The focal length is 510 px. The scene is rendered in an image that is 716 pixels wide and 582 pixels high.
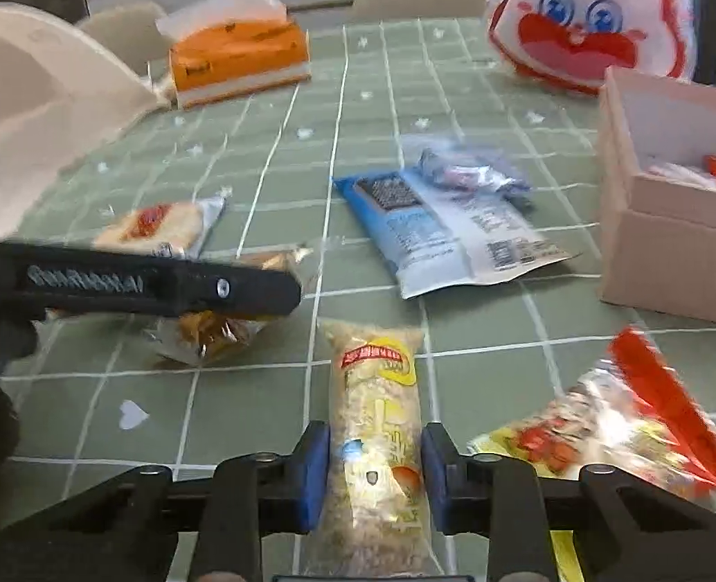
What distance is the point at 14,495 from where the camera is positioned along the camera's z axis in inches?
6.77

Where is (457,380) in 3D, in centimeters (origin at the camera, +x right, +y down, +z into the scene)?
(4.0, 3.6, 20.2)

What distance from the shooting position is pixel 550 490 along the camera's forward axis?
8.6 cm

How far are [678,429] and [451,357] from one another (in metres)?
0.098

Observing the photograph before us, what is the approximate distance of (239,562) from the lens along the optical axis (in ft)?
0.196

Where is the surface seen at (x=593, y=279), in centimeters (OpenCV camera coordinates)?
(11.8, -0.7, 24.1)

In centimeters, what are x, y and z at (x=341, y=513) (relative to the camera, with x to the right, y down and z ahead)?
(-0.4, 5.2, 11.3)

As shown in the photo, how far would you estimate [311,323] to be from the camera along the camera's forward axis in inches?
9.36

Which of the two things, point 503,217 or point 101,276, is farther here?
point 503,217

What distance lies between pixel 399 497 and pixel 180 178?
1.115 ft

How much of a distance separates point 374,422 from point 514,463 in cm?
4.7

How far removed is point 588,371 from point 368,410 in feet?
0.363

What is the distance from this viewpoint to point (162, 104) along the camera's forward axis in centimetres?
55.4

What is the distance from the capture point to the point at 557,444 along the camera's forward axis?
0.158 metres

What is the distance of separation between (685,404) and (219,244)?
0.257 metres

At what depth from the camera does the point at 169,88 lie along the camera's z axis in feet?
1.895

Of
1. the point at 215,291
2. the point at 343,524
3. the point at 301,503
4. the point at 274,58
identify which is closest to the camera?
the point at 301,503

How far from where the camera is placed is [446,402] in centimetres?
19.5

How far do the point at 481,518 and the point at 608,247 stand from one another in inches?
7.21

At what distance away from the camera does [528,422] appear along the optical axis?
17.7 centimetres

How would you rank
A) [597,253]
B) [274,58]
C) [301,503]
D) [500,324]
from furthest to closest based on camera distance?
[274,58] → [597,253] → [500,324] → [301,503]

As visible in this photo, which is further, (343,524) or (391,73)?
(391,73)

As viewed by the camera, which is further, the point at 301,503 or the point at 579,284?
the point at 579,284
